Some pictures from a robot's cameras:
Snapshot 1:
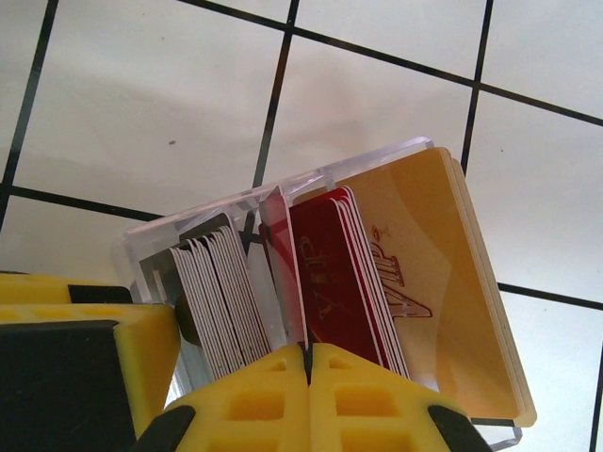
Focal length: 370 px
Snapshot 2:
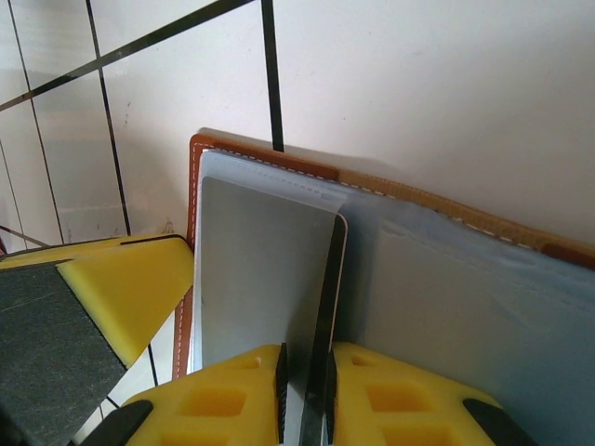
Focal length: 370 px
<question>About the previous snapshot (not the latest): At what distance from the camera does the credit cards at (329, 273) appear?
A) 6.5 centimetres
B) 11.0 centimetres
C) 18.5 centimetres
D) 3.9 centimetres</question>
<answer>B</answer>
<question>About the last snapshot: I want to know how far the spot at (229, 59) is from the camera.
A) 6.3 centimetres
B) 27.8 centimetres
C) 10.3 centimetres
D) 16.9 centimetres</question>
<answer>C</answer>
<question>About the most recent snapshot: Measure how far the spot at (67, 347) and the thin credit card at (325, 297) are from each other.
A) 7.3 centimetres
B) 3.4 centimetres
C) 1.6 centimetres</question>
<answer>A</answer>
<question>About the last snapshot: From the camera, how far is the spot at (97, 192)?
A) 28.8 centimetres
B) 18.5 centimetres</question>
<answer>B</answer>
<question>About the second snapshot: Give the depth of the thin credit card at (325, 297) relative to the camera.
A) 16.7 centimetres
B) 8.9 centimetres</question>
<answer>B</answer>
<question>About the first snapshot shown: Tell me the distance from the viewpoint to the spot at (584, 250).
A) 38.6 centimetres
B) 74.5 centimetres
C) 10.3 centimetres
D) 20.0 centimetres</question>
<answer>D</answer>
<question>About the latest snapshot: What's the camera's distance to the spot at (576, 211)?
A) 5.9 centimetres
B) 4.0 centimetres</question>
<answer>A</answer>
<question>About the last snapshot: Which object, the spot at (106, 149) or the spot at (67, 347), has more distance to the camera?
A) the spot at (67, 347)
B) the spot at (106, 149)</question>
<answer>B</answer>
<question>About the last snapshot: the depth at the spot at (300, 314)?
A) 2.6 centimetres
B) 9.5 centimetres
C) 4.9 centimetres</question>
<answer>B</answer>
